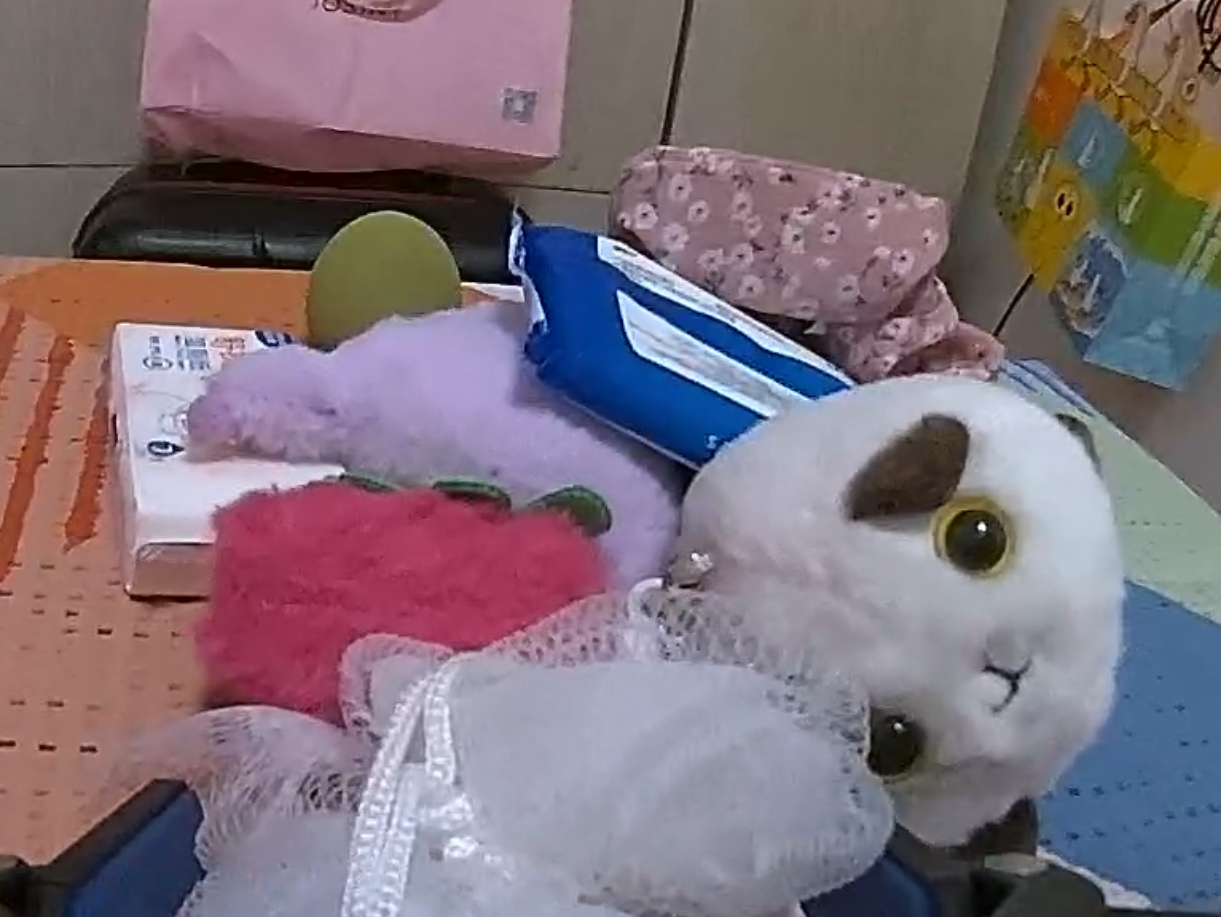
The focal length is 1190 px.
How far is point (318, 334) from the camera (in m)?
0.29
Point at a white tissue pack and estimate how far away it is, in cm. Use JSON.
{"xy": [174, 452], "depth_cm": 21.5}
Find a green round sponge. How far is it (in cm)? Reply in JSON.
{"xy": [384, 268], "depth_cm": 29.4}
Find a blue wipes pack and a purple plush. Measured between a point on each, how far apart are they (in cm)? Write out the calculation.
Blue wipes pack: pixel (668, 340), depth: about 23.4 cm
Purple plush: pixel (445, 420), depth: about 21.5 cm
Gap in the image plane: about 4.7 cm
Depth gap = 23.4 - 21.5 = 1.9 cm
Total distance = sqrt(gap in the image plane^2 + depth gap^2) = sqrt(4.7^2 + 1.9^2) = 5.1 cm
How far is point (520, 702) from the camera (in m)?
0.12
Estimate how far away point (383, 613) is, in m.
0.15
